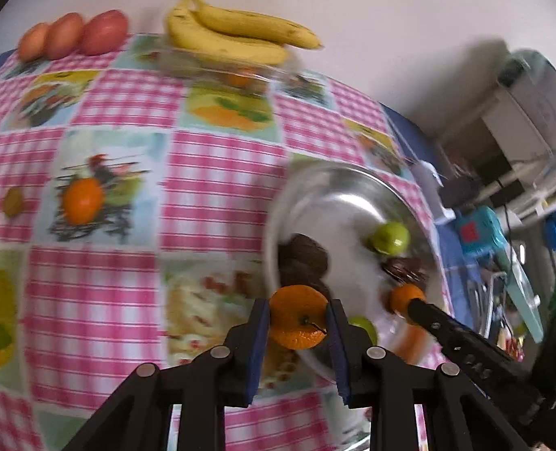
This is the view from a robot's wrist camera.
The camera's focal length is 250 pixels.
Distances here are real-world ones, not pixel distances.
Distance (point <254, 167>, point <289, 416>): 0.229 m.
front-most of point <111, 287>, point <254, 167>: Point <111, 287>.
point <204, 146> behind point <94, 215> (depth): 0.065 m.
